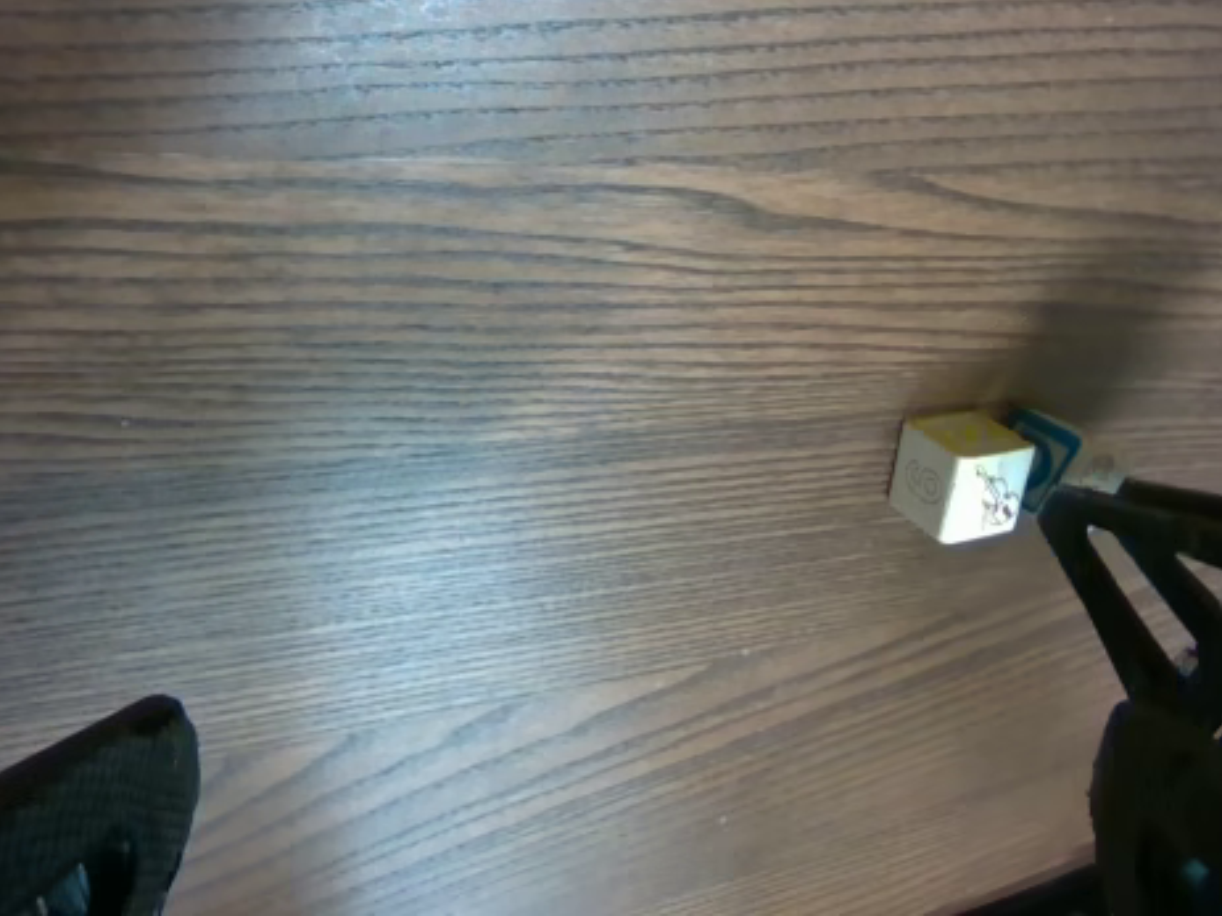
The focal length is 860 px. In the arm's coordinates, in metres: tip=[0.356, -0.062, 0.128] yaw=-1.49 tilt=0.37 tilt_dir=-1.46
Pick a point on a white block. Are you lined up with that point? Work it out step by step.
White block: at (964, 458)
Spot straight below the gripper: (424, 352)
Offset right in the image: about 0.150 m
Offset up in the image: about -0.041 m
Image right, in the arm's axes = (cos(yaw), sin(yaw)) = (cos(-1.49), sin(-1.49)) = (0.081, -0.997)
Image up, in the arm's axes = (-sin(yaw), cos(yaw)) = (0.997, 0.081)
Move = offset right * image right + offset up * image up = 0.150 * (0.081, -0.997) + (-0.041) * (0.997, 0.081) = (-0.029, -0.153) m
Goal = tip + move = (0.356, -0.062) + (-0.029, -0.153) = (0.327, -0.215) m
Length of the move = sqrt((-0.029)^2 + (-0.153)^2) = 0.156 m
Lined up (within 0.02 m)? 0.156 >= 0.02, so no
